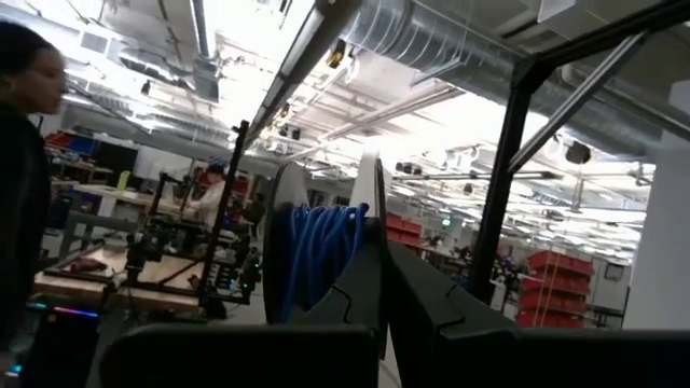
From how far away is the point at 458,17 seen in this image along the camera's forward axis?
8.506 feet

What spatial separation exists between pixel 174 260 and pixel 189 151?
12.215ft

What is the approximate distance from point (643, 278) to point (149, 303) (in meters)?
3.75

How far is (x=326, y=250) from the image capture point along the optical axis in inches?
4.38

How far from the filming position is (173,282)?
1.95m

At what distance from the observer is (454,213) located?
19.195ft

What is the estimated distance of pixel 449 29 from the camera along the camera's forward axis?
2512mm

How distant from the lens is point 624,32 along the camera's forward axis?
524 mm

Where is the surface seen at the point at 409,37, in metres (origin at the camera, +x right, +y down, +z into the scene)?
(0.442, -1.138, 2.476)

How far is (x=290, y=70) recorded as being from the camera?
254.4 centimetres

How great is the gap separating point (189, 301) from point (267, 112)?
242.0 centimetres

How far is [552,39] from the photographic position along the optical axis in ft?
8.81

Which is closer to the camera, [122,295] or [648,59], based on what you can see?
[122,295]

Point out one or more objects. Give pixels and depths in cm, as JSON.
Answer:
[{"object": "spool", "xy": [318, 259], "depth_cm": 11.1}]

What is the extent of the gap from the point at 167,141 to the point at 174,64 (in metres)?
1.33

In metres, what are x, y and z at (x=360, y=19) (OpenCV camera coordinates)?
(0.092, -1.211, 2.378)

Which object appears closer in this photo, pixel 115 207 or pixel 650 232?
pixel 650 232

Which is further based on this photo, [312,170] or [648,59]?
[312,170]
